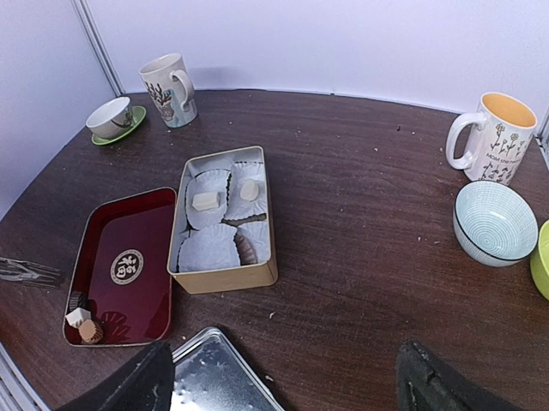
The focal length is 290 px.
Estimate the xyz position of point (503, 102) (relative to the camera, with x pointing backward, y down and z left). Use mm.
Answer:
(-307, -143, -317)

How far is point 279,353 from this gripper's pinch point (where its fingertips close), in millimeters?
198

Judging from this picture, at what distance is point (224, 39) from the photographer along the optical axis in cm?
58.1

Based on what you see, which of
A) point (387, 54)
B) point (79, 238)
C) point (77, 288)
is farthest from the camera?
point (387, 54)

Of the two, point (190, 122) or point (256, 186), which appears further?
point (190, 122)

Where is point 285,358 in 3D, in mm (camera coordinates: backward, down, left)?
(-261, 153, -6)

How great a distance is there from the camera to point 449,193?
0.361 meters

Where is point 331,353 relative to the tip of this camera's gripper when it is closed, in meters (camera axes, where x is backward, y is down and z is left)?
(-0.166, 0.093, -0.050)

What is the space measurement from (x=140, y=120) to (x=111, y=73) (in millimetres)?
366

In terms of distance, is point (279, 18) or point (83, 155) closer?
point (279, 18)

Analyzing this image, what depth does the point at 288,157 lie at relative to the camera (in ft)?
1.495

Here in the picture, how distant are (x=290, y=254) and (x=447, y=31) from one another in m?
0.471

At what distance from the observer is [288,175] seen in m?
0.430

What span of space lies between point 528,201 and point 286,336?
397 mm

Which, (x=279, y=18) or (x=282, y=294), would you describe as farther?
(x=279, y=18)

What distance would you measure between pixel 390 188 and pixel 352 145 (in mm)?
108

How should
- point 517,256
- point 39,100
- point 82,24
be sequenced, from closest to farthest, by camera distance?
point 517,256 < point 39,100 < point 82,24

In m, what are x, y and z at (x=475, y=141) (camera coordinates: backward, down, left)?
(-0.328, -0.085, -0.268)

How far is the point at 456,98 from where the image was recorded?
0.485 metres

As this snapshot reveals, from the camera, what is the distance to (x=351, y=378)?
0.781 feet

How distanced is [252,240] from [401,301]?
188 mm

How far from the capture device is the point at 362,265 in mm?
317

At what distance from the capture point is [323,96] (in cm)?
57.0

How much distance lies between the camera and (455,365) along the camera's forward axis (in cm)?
22.2

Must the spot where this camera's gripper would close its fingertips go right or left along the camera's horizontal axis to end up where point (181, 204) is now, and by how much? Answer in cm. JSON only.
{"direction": "left", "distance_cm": 12.9}

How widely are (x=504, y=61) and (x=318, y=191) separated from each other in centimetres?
44.1

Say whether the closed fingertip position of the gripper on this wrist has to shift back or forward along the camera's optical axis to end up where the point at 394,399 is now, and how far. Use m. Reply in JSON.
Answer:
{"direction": "forward", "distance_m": 0.124}
